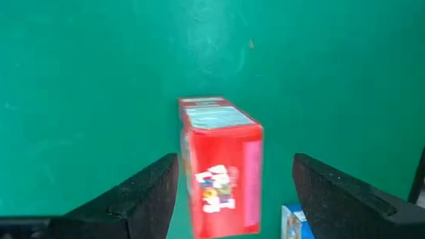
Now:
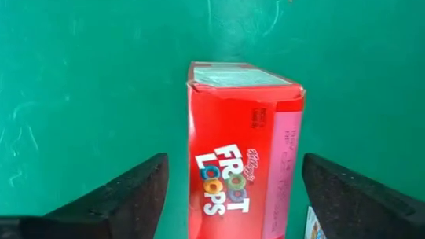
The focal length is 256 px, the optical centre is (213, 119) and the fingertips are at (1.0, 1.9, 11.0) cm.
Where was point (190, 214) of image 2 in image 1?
[193, 213]
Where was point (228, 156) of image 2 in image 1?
[218, 172]
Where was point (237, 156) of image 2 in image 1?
[223, 172]
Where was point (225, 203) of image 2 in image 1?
[218, 203]
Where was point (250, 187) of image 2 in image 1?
[234, 191]
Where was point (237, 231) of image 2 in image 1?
[227, 222]
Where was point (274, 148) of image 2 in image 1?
[247, 165]
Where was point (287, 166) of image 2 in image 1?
[256, 175]
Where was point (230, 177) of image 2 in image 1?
[221, 186]
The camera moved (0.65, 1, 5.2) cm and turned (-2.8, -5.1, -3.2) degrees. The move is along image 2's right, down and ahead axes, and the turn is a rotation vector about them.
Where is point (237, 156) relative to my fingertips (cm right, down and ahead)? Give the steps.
In image 1: (223, 172)
Lens distortion: small
Corrected for the turn = (223, 172) rotated by (2.8, 5.1, 3.2) degrees = (243, 161)
Shift in x = 243 - 237 = 6 px, too small to triangulate
Estimated depth ~ 9.1 cm
Right of the camera = (x - centre x) * depth / focal length = (237 - 213) * 9.1 / 256 = 0.9 cm
Down from the camera = (y - centre y) * depth / focal length = (156 - 119) * 9.1 / 256 = 1.3 cm
From the fingertips = (right, down, depth) - fingertips = (0.9, 1.3, 9.1) - (1.0, 1.9, 11.0) = (-0.1, -0.6, -1.9) cm
If I closed now, would that point be between the fingertips? maybe
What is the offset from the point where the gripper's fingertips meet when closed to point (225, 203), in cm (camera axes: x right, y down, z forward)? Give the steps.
In image 1: (218, 203)
Lens distortion: small, but the point shifts too little to triangulate reliably
Estimated depth ~ 9.5 cm
Right of the camera = (x - centre x) * depth / focal length = (225 - 213) * 9.5 / 256 = 0.4 cm
Down from the camera = (y - centre y) * depth / focal length = (203 - 119) * 9.5 / 256 = 3.1 cm
From the fingertips = (right, down, depth) - fingertips = (0.4, 3.1, 9.5) - (1.0, 1.9, 11.0) = (-0.6, 1.2, -1.5) cm
If I closed now, would that point be between the fingertips? yes
